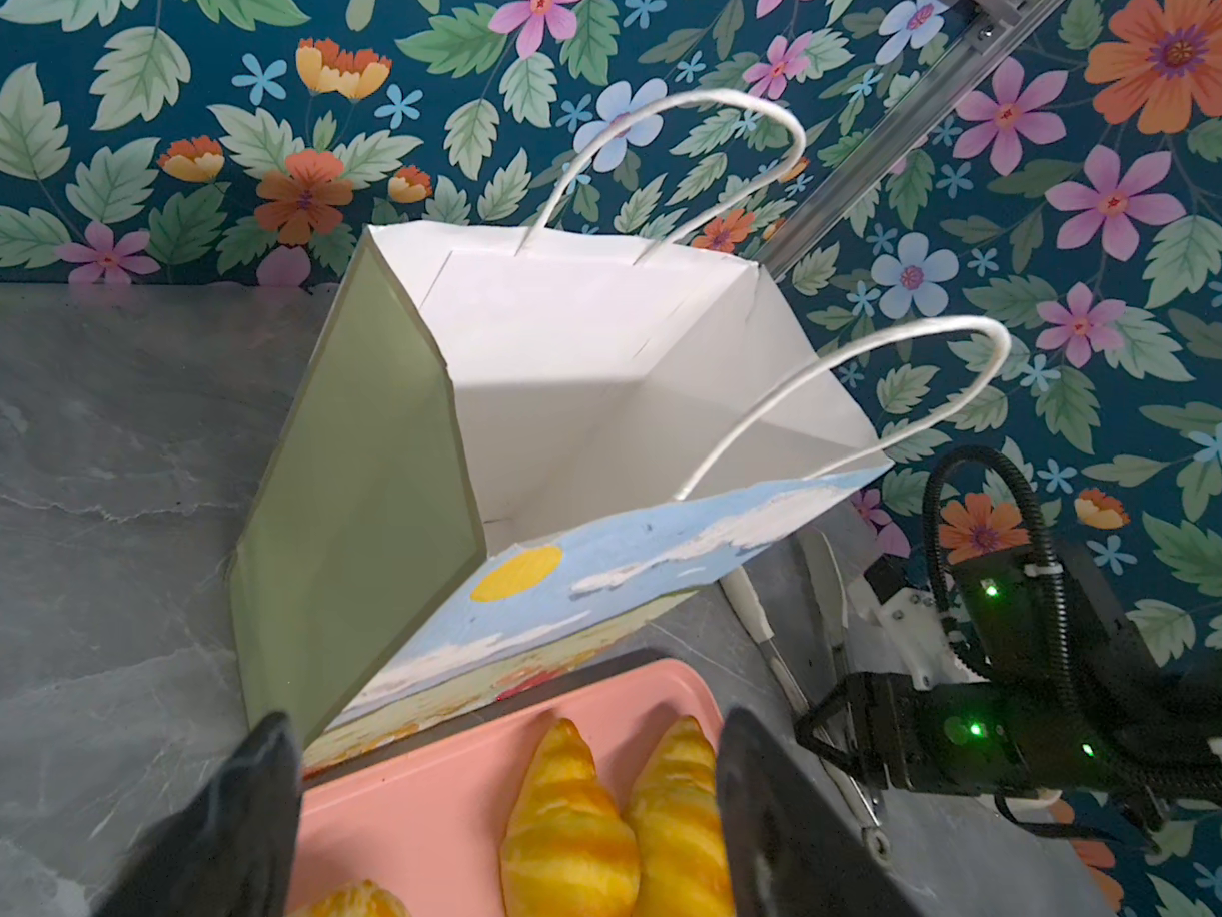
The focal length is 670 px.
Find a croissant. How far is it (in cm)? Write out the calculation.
Location: (569, 838)
Endpoints: (502, 838), (635, 838)
Apparent span = 635 − 502 = 133 px
True span ≈ 7.3 cm
Depth = focal length × true span ÷ apparent span = 670 × 7.3 ÷ 133 = 36.8 cm
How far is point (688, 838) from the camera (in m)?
0.386
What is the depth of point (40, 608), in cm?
34.3
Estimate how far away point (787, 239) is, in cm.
83.0
